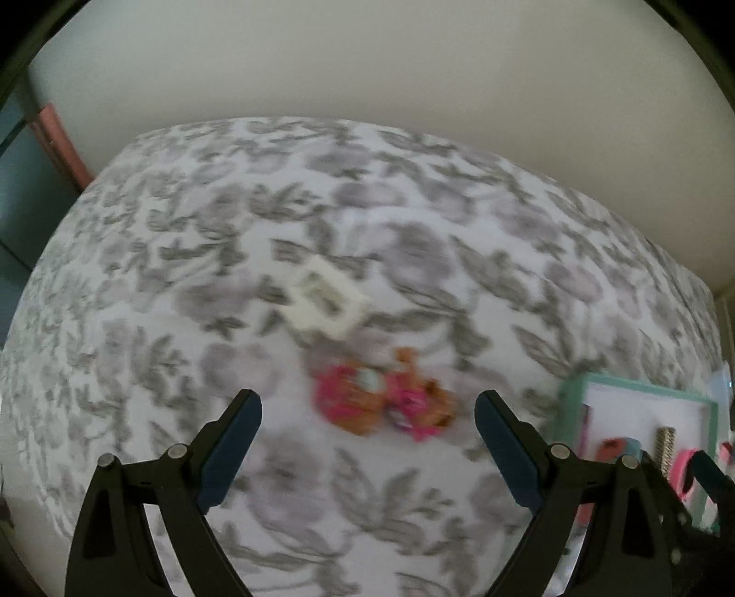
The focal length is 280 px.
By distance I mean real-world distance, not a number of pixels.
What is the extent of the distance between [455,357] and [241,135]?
40.4 centimetres

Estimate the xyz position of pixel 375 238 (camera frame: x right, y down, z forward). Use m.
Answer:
(0.008, -0.063, 0.226)

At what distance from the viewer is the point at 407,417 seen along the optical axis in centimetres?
15.0

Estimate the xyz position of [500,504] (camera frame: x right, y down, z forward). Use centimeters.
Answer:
(9.0, 12.7, 14.3)

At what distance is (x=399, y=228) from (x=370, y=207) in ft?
0.120

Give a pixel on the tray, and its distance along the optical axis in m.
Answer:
(573,390), 0.153 m

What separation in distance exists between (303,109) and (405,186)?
24.9 cm

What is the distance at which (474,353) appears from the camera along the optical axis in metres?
0.185

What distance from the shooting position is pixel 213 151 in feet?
1.017

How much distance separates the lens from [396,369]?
184 mm

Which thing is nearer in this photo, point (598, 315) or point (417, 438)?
point (417, 438)

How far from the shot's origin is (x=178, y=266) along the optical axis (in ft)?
0.746

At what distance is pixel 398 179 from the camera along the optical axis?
26.0cm

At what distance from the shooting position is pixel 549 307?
19.4 centimetres

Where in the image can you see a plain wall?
(368, 59)

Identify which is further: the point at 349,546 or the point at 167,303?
the point at 167,303

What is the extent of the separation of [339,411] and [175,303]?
0.178 metres

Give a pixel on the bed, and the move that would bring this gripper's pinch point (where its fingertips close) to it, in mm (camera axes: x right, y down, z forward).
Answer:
(184, 275), offset (-169, -72, 91)

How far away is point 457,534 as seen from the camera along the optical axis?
137mm

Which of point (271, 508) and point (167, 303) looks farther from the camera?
point (167, 303)
